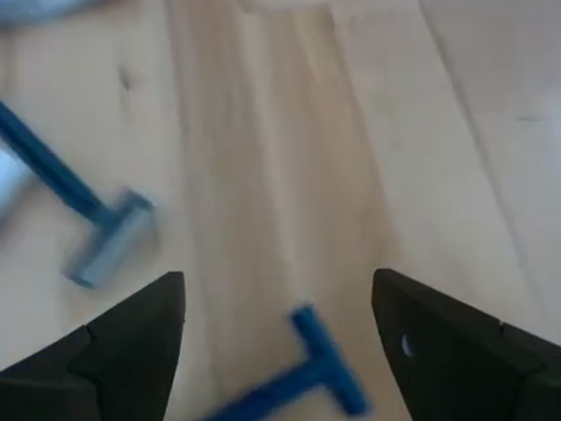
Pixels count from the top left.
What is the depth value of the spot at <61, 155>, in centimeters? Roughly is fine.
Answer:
approximately 18 cm
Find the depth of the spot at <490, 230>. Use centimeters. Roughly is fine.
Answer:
approximately 18 cm
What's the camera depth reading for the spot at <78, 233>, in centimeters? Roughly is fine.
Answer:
approximately 17 cm
